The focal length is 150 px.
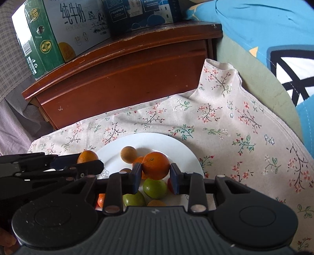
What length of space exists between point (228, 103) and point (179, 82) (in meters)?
0.12

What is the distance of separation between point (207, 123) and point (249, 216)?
234mm

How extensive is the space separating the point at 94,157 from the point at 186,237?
0.16m

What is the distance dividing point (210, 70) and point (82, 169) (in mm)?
245

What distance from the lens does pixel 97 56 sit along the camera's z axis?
0.23 m

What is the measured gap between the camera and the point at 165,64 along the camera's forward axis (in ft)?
0.90

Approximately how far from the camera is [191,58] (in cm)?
26.7

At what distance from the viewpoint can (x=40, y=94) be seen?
0.905 feet

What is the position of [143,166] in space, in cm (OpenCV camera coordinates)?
(-1.2, 3.3, 13.9)

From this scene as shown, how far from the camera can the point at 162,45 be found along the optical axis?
233 mm

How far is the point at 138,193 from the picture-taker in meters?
0.17

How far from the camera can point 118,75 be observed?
27.9cm

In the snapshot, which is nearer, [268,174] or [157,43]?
[268,174]

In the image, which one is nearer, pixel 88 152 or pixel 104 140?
pixel 88 152

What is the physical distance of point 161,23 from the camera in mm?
359

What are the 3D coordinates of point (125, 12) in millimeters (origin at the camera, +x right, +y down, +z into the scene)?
(-99, -397, 357)

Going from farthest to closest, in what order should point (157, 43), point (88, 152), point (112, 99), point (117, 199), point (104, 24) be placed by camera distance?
point (104, 24) > point (112, 99) > point (157, 43) > point (88, 152) > point (117, 199)
